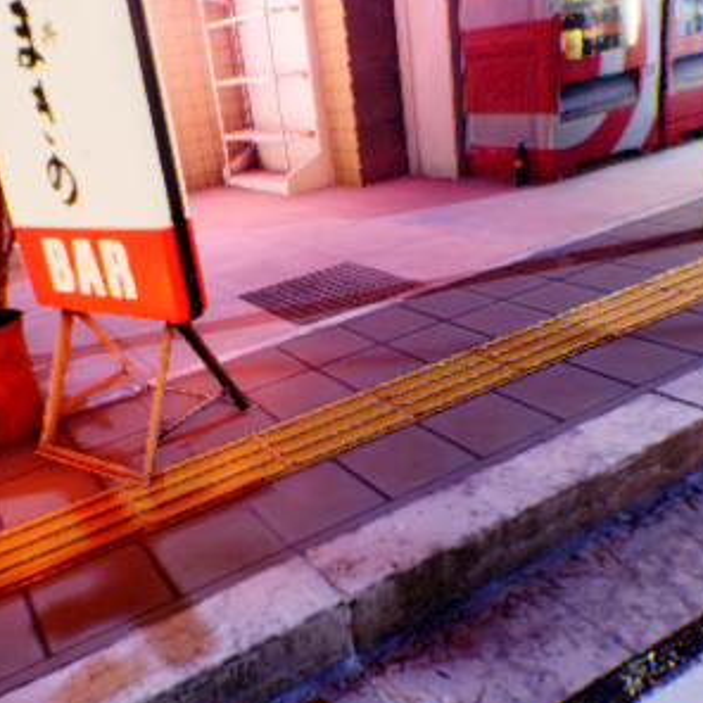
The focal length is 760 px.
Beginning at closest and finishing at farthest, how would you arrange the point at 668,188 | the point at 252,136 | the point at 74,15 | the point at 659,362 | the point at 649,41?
the point at 74,15 < the point at 659,362 < the point at 668,188 < the point at 649,41 < the point at 252,136

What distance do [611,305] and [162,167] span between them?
83.6 inches

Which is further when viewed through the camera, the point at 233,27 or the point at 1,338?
the point at 233,27

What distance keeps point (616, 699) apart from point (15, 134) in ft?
7.86

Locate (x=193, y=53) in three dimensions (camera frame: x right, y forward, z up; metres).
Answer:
(-1.61, 7.45, 2.97)

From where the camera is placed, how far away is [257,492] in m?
2.35

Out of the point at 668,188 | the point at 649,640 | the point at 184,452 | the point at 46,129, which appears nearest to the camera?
the point at 649,640

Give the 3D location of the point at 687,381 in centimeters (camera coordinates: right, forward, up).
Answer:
(112, 275, -10)

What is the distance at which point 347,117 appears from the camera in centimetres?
661

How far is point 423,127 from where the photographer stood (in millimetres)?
6645

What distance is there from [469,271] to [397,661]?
258 centimetres

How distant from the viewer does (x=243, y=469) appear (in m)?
2.47

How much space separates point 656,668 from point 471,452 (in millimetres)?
792

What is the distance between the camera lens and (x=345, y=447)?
8.38ft

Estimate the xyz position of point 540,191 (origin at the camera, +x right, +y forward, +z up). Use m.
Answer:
(1.32, 5.72, 1.16)

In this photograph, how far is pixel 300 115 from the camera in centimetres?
707

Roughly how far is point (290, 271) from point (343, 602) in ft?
9.70

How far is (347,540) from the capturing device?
2.09 meters

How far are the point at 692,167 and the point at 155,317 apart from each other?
15.3 ft

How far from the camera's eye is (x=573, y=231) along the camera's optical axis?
463cm

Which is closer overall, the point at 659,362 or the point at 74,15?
the point at 74,15

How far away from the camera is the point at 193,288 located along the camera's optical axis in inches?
94.0

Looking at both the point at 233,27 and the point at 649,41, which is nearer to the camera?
the point at 649,41
